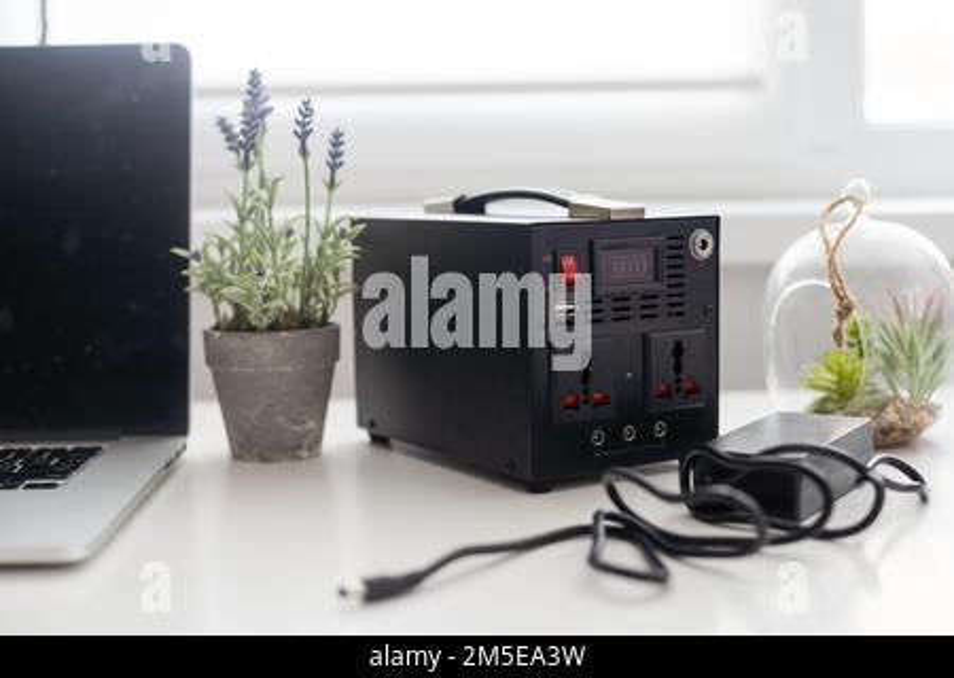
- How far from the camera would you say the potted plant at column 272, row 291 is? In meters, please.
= 1.374
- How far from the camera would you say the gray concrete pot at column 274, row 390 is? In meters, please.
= 1.373
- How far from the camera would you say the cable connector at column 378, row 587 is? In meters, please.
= 1.070
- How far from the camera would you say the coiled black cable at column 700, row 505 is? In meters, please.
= 1.198
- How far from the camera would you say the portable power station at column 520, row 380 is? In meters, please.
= 1.256
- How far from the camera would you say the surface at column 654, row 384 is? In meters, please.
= 1.313
